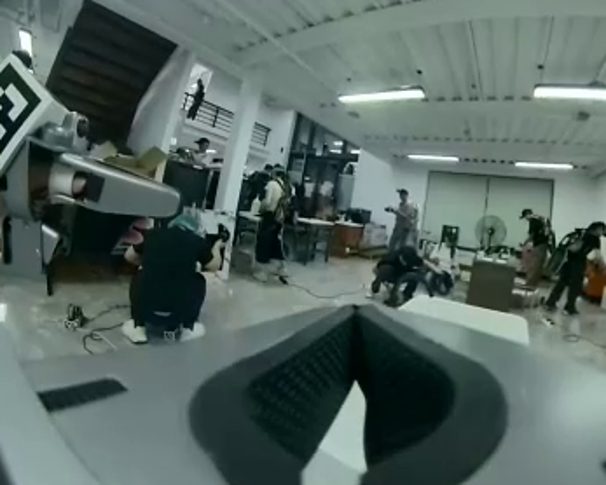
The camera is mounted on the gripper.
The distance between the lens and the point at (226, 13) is 7.1 ft.
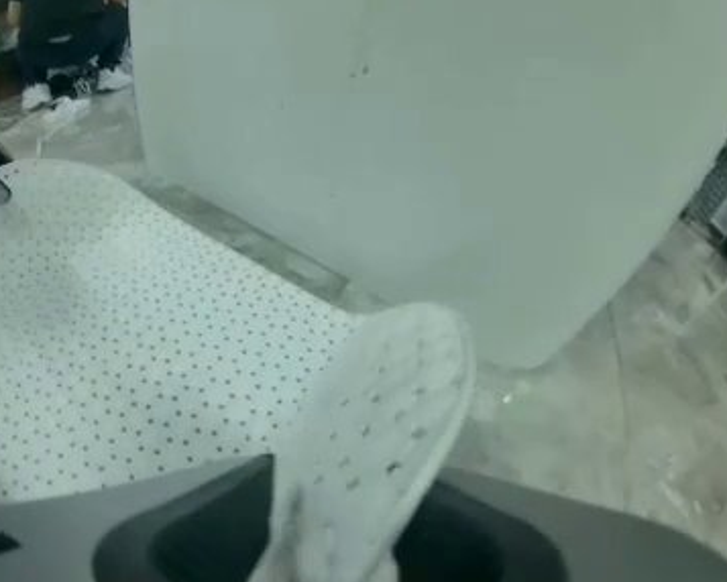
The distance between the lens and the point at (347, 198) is 1.0 ft.
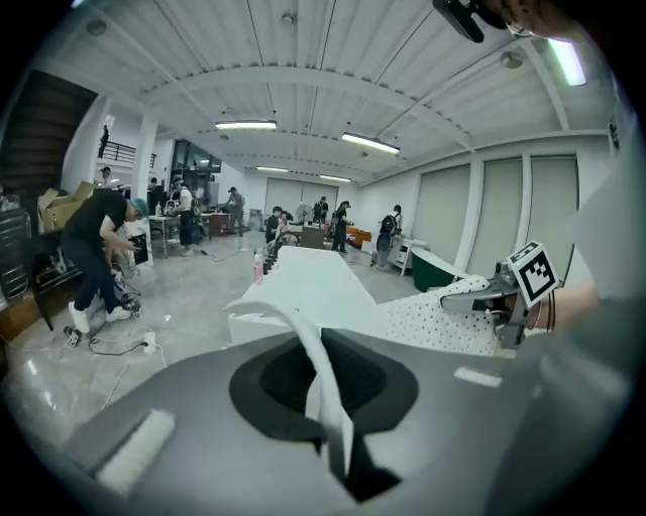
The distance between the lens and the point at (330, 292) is 3.2 ft.
